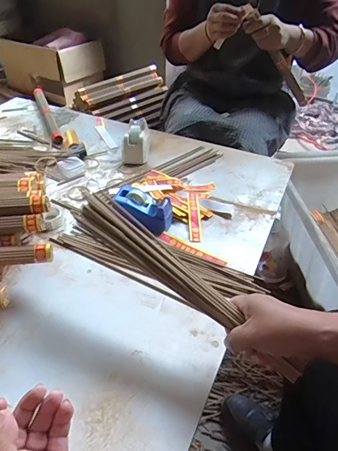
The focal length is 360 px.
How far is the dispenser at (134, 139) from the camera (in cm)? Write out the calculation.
Opposite edges: (136, 120), (136, 165)
Real size ≈ 10.0 cm
Size in the image = 165 − 120 = 45 px
Depth = focal length × real size ÷ size in the image = 360 × 10.0 ÷ 45 = 80.0 cm
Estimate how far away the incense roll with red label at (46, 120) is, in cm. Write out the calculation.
Opposite edges: (36, 88), (59, 146)
Real size ≈ 16.3 cm
Size in the image = √((59 − 36)² + (146 − 88)²) = 62 px
Depth = focal length × real size ÷ size in the image = 360 × 16.3 ÷ 62 = 94.6 cm
